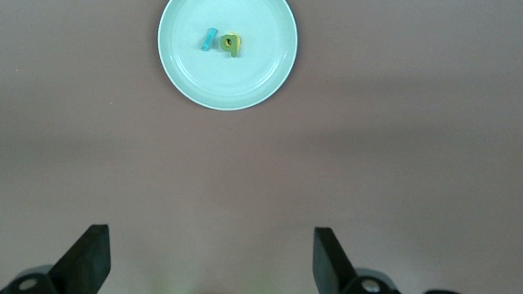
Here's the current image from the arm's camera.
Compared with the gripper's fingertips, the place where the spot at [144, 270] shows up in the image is lower.
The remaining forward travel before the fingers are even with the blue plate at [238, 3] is 14.0 in.
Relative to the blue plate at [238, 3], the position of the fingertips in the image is lower.
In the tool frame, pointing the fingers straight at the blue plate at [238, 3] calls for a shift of 0.6 in to the right and 6.7 in up.
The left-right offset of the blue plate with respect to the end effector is 0.6 in to the right.
